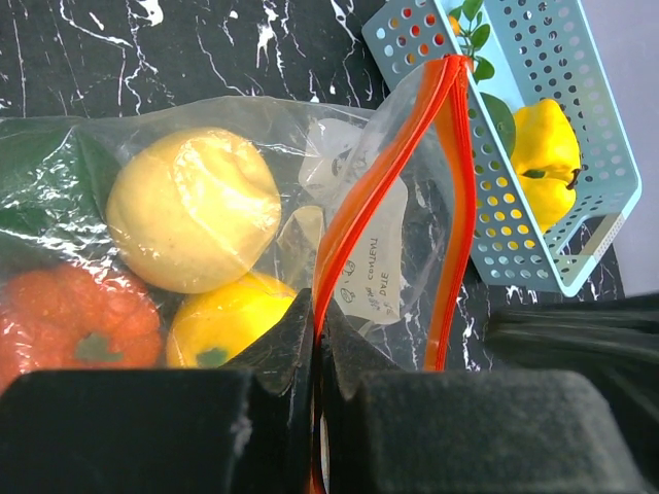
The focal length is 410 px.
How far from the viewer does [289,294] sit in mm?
214

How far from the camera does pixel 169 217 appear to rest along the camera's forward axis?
0.544ft

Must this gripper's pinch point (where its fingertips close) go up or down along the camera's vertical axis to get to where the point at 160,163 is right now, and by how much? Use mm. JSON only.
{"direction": "up", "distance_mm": 55}

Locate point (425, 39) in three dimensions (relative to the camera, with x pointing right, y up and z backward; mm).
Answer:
(77, 157, -298)

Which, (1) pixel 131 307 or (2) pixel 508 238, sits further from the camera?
(2) pixel 508 238

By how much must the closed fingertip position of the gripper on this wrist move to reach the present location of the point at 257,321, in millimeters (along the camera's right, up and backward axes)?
(-29, -16, -44)

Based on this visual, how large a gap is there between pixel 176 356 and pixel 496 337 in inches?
5.56

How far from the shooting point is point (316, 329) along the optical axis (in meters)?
0.115

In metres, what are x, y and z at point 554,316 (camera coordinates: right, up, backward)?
(0.082, -0.024, -0.142)

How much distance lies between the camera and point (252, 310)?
195 mm

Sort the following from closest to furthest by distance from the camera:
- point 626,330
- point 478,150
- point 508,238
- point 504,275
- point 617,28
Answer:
point 626,330 < point 478,150 < point 508,238 < point 504,275 < point 617,28

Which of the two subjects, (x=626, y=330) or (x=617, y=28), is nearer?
(x=626, y=330)

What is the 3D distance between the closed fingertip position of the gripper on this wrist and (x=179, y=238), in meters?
0.066

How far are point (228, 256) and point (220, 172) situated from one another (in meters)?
0.037

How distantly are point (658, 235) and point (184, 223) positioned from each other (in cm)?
65.5

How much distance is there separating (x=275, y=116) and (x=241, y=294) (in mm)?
152

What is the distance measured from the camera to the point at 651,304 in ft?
0.435

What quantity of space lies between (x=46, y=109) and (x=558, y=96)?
471 mm

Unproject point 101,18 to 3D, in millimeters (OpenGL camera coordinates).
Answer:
(-133, 139, -239)

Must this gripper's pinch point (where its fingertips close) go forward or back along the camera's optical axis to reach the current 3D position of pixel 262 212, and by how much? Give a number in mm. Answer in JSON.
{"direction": "forward", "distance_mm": 35}

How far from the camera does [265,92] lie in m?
0.293

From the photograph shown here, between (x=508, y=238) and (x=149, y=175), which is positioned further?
(x=508, y=238)

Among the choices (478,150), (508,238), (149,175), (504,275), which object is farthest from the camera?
(504,275)

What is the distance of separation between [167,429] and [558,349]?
13.8cm

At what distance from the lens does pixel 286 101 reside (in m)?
0.300

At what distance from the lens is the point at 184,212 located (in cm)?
16.7

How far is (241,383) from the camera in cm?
3.6
